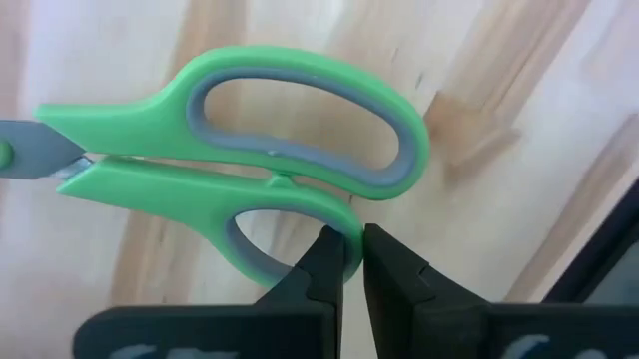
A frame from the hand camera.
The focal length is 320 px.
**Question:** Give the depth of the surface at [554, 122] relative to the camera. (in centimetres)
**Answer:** I'd estimate 12.9 cm.

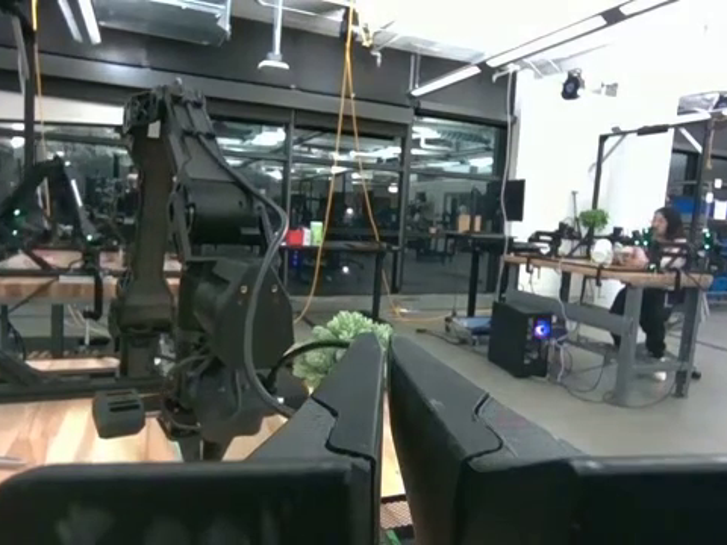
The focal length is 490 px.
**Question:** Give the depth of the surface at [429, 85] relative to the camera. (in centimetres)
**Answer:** I'd estimate 522.4 cm.

